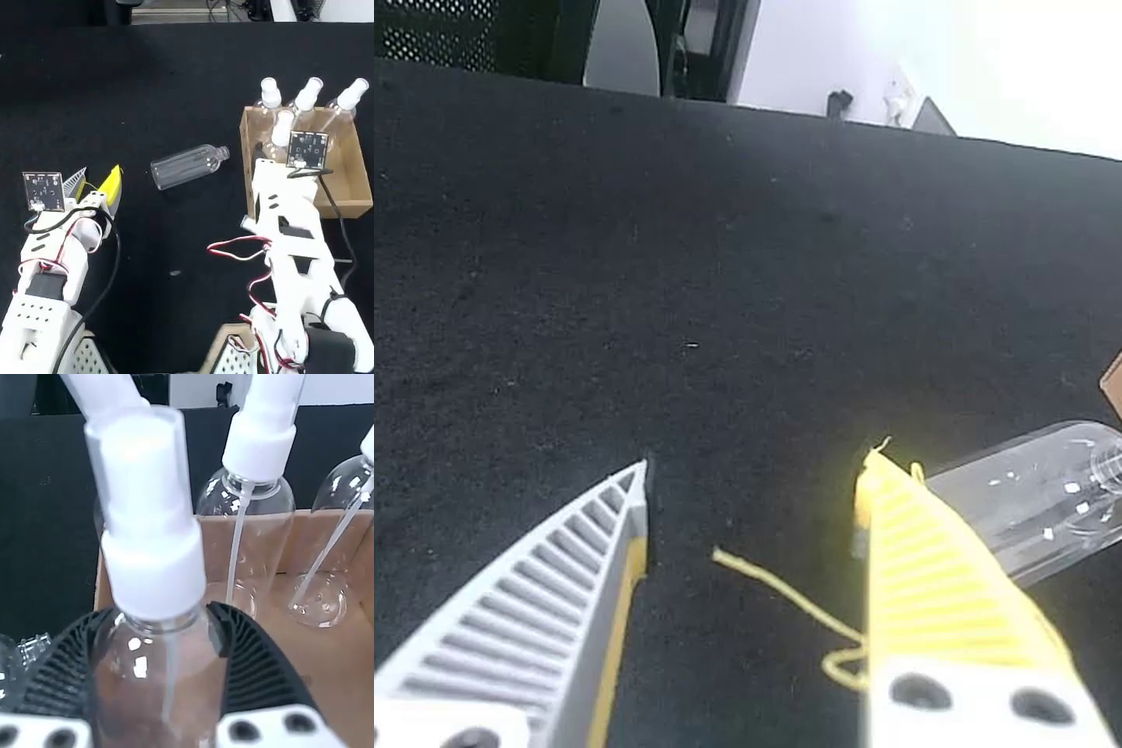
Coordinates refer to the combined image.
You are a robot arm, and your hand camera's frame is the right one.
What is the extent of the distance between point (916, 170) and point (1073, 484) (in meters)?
0.229

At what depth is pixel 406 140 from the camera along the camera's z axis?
0.314 m

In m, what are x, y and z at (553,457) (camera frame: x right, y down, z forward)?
(-0.061, 0.026, 0.221)

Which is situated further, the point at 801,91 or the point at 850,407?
the point at 801,91

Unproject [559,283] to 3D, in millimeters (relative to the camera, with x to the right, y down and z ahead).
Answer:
(-74, -35, 275)

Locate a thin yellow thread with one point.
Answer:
(785,586)

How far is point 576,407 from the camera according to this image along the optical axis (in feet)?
0.777

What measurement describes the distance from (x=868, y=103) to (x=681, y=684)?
1.680 metres

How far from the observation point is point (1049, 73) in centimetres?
107.1

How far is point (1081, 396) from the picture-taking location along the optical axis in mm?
305

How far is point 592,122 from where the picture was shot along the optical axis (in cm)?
36.2

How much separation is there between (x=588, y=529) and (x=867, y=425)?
169mm

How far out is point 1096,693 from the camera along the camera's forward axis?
21.1 centimetres

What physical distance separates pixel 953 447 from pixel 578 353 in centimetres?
14.3

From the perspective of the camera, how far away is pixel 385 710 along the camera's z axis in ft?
0.227

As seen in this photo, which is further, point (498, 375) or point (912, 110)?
point (912, 110)

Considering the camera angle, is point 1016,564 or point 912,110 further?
point 912,110

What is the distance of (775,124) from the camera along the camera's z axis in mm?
409
